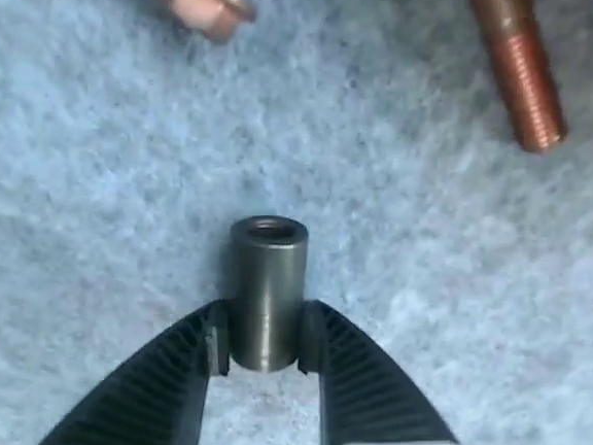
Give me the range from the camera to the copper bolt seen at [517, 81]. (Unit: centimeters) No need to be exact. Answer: 9
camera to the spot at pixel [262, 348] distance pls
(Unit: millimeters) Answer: 108
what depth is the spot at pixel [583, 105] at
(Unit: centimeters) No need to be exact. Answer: 10
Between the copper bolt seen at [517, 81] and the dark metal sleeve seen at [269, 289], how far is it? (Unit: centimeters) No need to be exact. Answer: 7
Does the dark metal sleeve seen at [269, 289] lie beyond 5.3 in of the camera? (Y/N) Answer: N.
